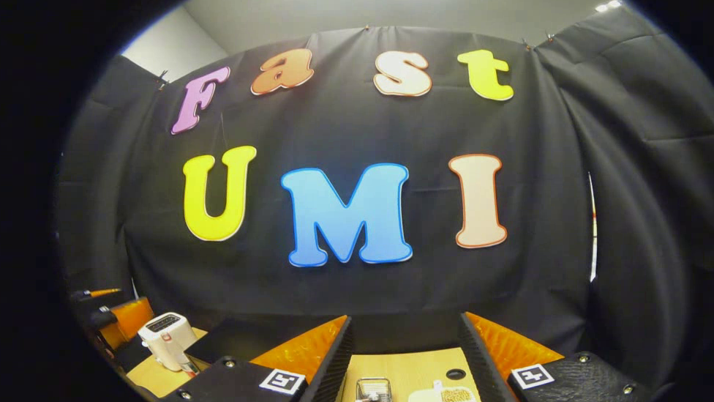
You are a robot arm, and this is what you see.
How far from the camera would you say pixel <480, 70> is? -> 25.0 inches
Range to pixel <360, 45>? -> 27.4 inches
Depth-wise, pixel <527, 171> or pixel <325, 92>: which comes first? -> pixel <527, 171>
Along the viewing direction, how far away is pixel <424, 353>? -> 21.8 inches
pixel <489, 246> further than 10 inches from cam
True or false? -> true
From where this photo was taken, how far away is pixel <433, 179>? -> 24.7 inches
